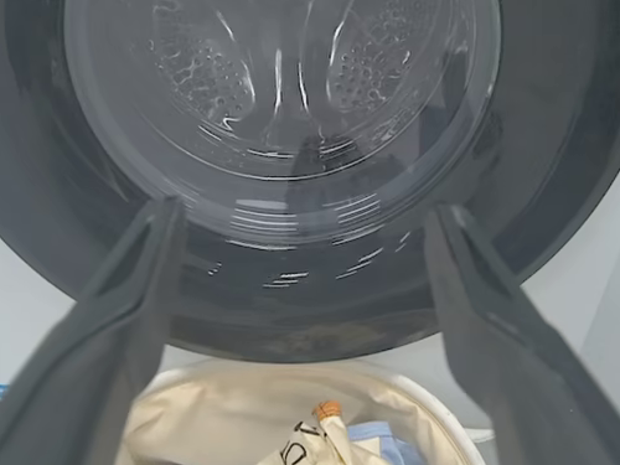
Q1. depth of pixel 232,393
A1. ~56.9 centimeters.

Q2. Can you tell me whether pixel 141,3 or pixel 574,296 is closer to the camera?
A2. Pixel 141,3.

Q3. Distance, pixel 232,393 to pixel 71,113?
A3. ~28.3 centimeters.

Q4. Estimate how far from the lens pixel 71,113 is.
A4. ~45.1 centimeters.

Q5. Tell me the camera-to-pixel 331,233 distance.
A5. ~50.1 centimeters.

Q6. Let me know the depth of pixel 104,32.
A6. ~43.0 centimeters.

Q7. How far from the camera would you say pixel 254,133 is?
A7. ~48.8 centimeters.

